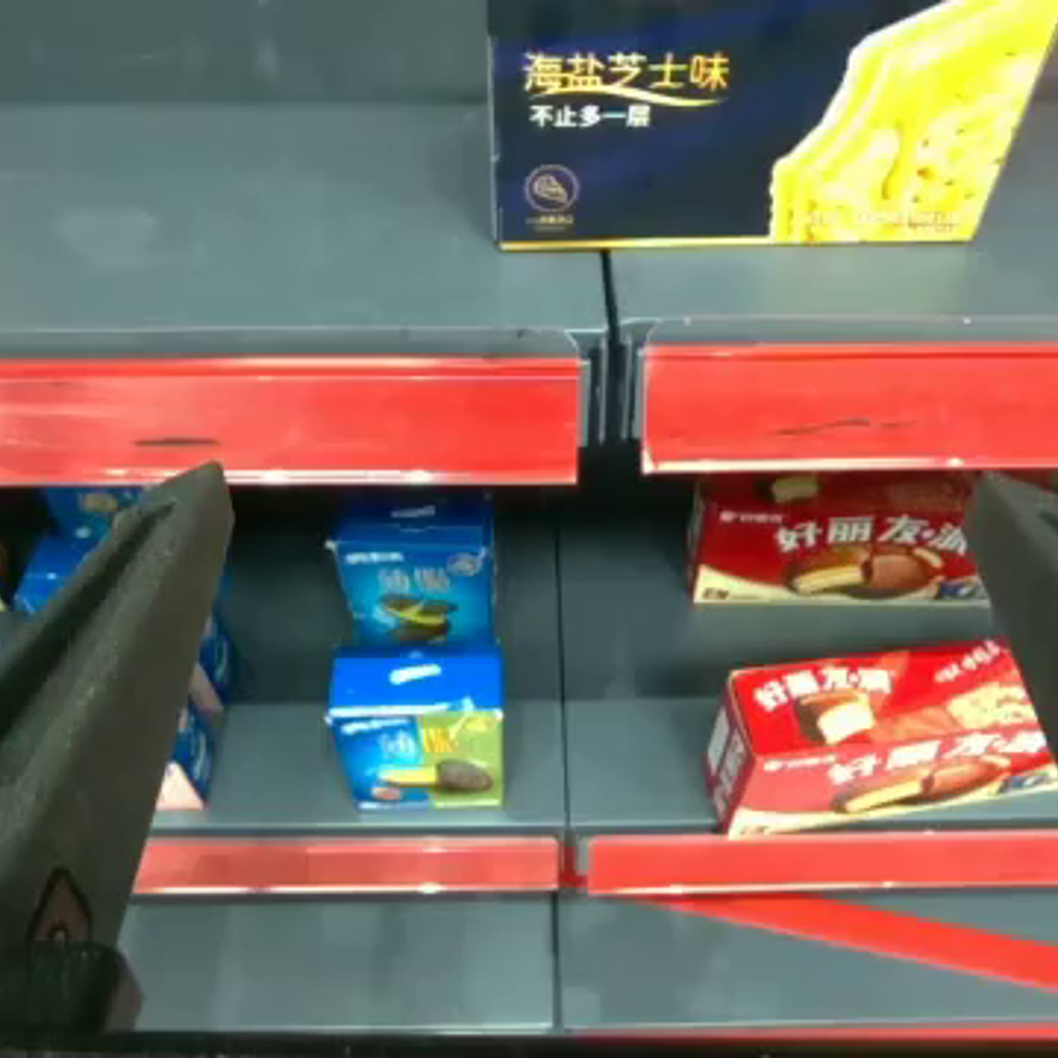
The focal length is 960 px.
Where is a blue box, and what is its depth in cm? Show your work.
Location: (412, 542)
Edges: (339, 570), (492, 570)
Size in pixels = 492 - 339 = 153 px
Physical size ≈ 9.7 cm
Distance = focal length · physical size / size in pixels = 960 · 9.7 / 153 = 60.9 cm
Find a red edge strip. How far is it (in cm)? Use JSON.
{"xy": [295, 415], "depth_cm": 29.4}
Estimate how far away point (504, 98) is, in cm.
27.5
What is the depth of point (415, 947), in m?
0.885
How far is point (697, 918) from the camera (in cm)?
92.2
